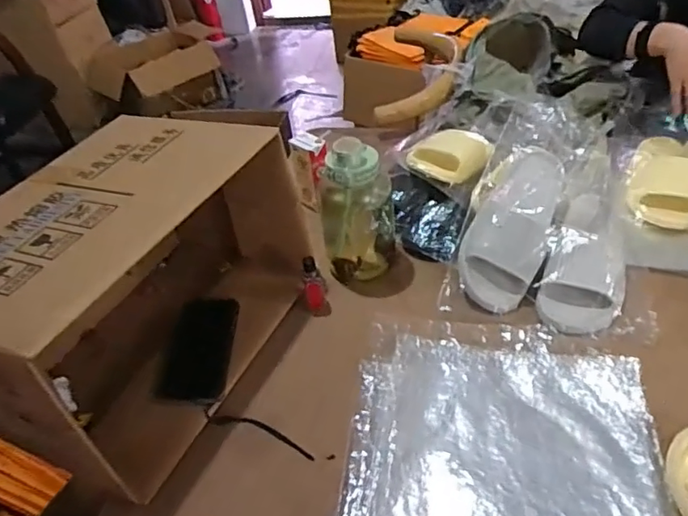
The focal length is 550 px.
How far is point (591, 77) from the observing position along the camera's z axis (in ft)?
4.108

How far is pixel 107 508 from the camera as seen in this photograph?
1.903 feet

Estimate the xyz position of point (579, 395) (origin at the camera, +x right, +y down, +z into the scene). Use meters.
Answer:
(0.284, 0.166, 0.648)

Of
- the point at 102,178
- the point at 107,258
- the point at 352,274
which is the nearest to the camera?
the point at 107,258

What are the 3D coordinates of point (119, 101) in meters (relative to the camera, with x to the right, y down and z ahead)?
(-0.992, -0.693, 2.478)

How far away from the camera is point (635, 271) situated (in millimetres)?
777

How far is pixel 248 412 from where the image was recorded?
68.9cm

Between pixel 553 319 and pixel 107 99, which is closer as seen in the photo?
pixel 553 319

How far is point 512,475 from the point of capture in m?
0.589

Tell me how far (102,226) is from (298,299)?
0.305 metres

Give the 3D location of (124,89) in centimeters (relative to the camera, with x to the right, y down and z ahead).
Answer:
(-97.7, -75.2, 249.5)

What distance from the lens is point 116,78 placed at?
7.979ft

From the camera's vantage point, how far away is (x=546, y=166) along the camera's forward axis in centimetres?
81.8

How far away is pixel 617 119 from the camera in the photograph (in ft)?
3.603

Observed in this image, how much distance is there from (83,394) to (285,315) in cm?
28.5

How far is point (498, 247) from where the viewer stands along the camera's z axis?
76.5 cm

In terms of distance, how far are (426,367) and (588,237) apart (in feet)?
0.980

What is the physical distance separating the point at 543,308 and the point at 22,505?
1283mm

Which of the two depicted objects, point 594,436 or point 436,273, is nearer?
point 594,436

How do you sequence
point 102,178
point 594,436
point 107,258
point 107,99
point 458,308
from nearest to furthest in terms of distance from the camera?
point 107,258 < point 594,436 < point 102,178 < point 458,308 < point 107,99

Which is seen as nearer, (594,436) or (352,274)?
(594,436)

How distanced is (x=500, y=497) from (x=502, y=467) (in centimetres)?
3.5

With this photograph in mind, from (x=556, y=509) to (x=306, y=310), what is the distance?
41.3cm
